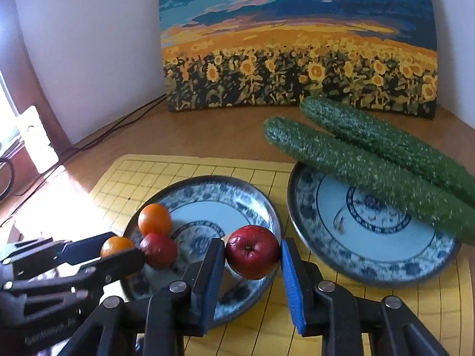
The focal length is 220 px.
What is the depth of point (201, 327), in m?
0.06
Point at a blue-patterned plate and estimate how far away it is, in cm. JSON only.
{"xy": [373, 243], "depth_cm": 15.8}
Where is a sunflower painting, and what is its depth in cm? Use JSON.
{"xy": [262, 23], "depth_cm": 28.4}
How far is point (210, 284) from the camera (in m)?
0.08
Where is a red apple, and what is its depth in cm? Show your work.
Pixel: (252, 250)
Opposite edges: (236, 230), (268, 273)
Span in the image = √((268 − 236)² + (273 − 230)²) = 54 px
Real span ≈ 2.9 cm
Depth = focal length × real span ÷ span in the image = 220 × 2.9 ÷ 54 = 11.8 cm
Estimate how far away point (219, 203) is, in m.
0.21
